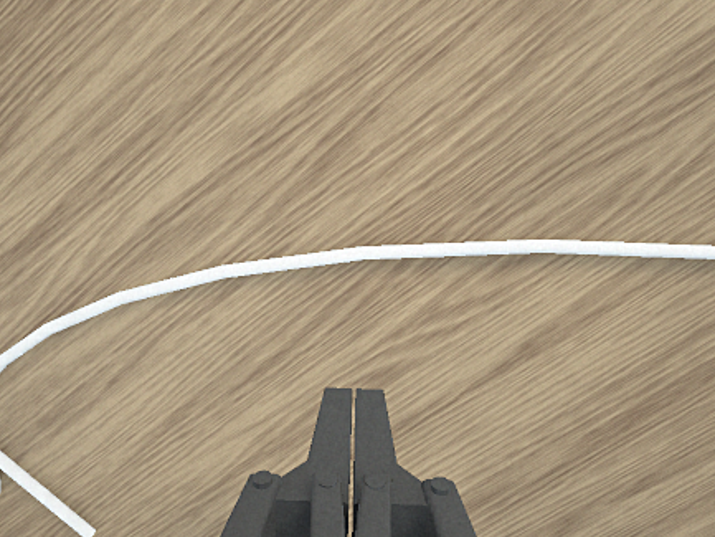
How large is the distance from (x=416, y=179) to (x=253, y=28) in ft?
0.290

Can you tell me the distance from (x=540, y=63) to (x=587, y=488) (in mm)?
206

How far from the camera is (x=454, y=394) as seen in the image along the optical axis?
241 millimetres

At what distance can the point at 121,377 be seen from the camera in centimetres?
24.0

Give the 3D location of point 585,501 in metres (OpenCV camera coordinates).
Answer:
(0.116, 0.118, 0.259)

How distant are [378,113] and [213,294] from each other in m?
0.109

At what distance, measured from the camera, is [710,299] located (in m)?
0.225

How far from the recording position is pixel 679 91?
0.198 m

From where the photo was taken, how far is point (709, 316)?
0.745 ft

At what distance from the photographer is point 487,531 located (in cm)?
26.5

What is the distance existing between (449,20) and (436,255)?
0.093 metres

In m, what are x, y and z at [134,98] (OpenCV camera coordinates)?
(-0.092, -0.070, 0.200)

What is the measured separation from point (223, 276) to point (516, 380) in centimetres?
14.4

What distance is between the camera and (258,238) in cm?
21.8

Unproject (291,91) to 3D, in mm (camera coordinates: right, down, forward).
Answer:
(-27, -72, 199)

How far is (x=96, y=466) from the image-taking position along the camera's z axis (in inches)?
10.06

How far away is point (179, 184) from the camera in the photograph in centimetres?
21.1
